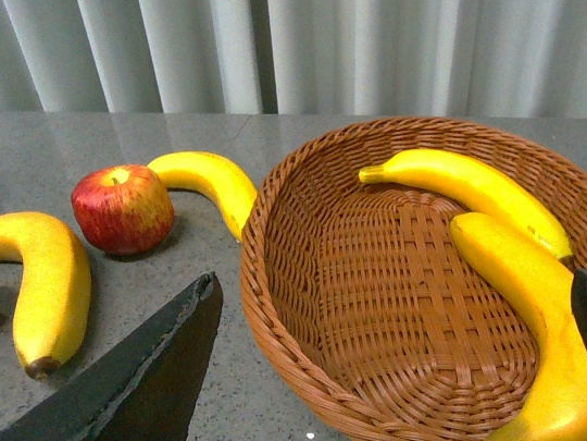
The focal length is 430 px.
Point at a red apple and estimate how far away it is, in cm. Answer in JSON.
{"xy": [122, 201], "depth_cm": 33.0}
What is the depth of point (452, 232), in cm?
34.2
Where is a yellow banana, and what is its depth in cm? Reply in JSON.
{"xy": [51, 309], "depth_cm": 26.3}
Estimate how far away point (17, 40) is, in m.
0.623
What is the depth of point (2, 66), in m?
0.642
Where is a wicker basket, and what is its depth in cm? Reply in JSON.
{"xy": [367, 313], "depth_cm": 29.0}
